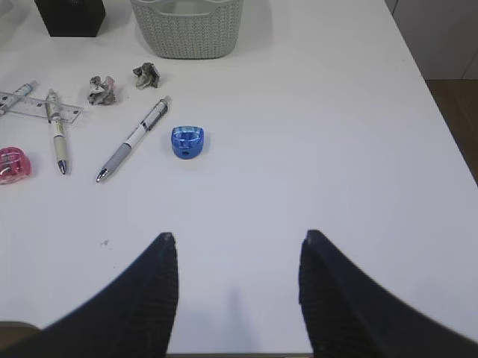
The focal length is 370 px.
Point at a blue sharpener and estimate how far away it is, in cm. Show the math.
Pixel: (187, 137)
Endpoints: (187, 126), (187, 159)
Size in the image = 159 − 126 = 33 px
Real size ≈ 4.0 cm
Distance from the camera = focal length × real size ÷ size in the image = 370 × 4.0 ÷ 33 = 44.8 cm
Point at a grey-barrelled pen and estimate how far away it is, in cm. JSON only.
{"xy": [160, 110], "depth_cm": 46.3}
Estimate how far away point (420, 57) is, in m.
1.473
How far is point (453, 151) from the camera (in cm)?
42.9
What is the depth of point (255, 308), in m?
0.321
